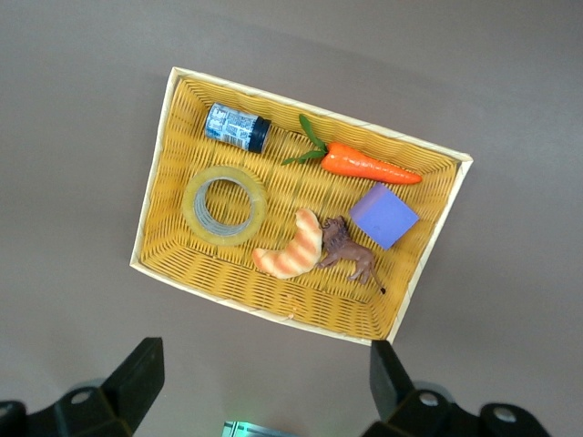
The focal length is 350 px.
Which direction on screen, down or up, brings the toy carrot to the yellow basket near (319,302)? Down.
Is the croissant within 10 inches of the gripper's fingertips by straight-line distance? Nope.
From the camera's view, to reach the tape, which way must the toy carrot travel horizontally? Left.
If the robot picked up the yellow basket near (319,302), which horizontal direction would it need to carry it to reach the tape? Left.
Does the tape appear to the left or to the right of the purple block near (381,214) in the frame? Left.
